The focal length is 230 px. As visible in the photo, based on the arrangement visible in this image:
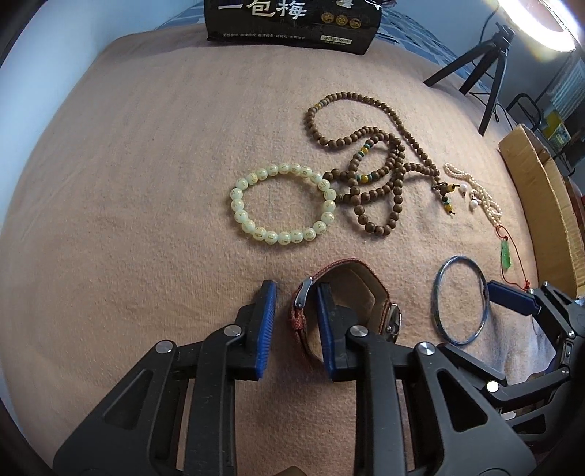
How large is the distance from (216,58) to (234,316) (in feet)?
0.902

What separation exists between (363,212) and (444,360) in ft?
0.347

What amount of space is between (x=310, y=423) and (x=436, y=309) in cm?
10.8

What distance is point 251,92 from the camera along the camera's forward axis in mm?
178

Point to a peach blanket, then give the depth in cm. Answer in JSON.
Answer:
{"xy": [146, 182], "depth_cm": 13.2}

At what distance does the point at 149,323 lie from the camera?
0.333 ft

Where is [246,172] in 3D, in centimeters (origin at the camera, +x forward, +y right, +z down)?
(14.4, -3.1, -3.9)

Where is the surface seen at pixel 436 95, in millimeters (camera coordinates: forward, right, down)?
(245, 217, -206)

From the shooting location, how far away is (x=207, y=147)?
0.486ft

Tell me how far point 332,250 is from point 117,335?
0.477 feet

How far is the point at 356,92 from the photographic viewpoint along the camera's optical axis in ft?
0.657

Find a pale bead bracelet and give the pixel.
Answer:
(236, 203)

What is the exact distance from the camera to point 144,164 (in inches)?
5.37

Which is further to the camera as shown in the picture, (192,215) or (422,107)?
(422,107)

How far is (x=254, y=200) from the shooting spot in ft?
0.453

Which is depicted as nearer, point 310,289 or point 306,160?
point 310,289

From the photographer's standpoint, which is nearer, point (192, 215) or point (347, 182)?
point (192, 215)

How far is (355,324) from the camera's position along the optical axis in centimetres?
8.5

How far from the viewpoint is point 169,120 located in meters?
0.154
